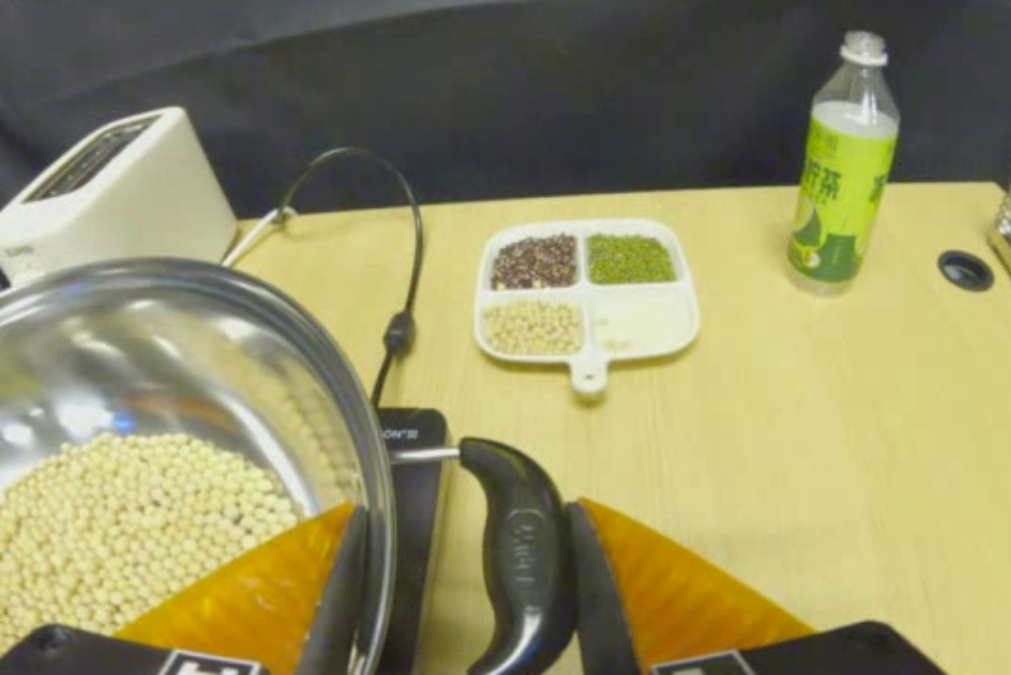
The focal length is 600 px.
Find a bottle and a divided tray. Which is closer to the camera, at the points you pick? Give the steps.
Bottle: pixel (844, 170), depth ≈ 33.2 cm
Divided tray: pixel (587, 292), depth ≈ 42.9 cm
Depths: 33.2 < 42.9
Closer: bottle
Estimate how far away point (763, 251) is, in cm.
45.5
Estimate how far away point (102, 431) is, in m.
0.228
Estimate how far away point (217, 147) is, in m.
0.651
